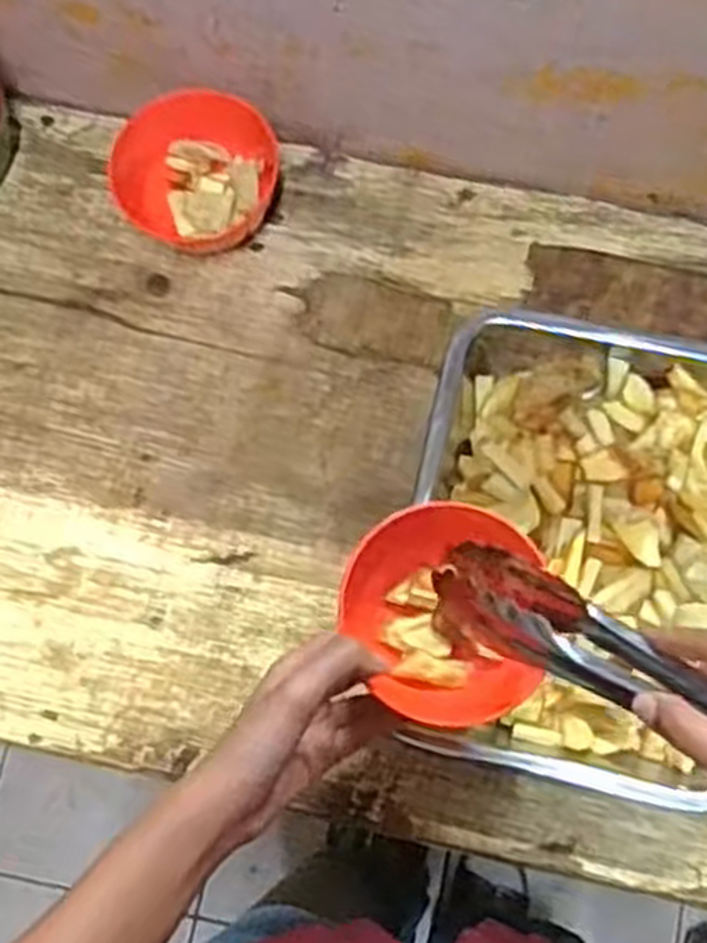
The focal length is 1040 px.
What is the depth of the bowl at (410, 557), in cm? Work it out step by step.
Edges: (439, 501), (440, 729)
Real span ≈ 11.7 cm
Span in the image = √((440 - 439)² + (729 - 501)²) = 228 px
Depth = focal length · real span / span in the image = 1040 · 11.7 / 228 = 53.4 cm
